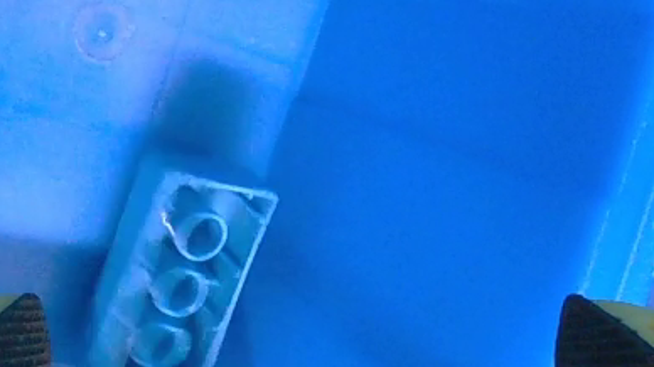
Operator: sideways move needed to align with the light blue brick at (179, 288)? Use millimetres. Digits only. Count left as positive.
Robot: 32
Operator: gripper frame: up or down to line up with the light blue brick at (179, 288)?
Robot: down
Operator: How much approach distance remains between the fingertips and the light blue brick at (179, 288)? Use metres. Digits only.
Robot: 0.061
